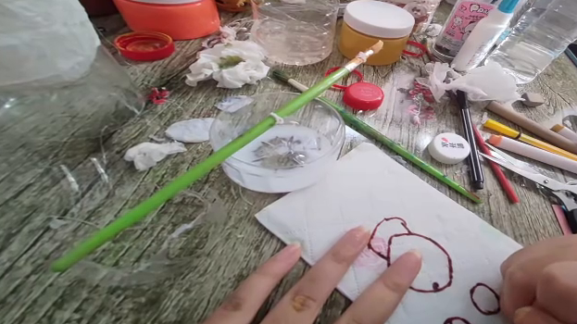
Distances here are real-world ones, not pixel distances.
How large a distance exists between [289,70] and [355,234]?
0.177m

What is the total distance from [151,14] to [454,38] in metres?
0.262

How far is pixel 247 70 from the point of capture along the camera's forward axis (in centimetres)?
23.0

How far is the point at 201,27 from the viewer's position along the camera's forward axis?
269 millimetres

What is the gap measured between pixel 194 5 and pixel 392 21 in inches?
6.27

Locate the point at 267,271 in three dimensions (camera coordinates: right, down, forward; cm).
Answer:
(-0.5, 6.2, 16.7)

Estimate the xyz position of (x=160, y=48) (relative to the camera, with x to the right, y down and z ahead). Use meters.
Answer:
(-0.097, -0.119, 0.264)

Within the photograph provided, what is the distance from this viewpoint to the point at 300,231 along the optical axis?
0.591 feet

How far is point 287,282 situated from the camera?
0.174 meters

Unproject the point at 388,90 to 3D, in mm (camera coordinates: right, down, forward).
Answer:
(79, -79, 239)

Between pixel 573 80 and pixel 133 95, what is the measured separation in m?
0.437

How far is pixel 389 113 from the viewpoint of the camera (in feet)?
0.740

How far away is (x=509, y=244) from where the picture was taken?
0.549 ft

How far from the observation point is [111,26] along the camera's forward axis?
28.0cm

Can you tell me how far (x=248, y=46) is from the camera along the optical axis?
0.219 meters

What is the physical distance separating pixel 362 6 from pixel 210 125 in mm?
175

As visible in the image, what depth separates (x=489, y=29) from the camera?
0.198 meters
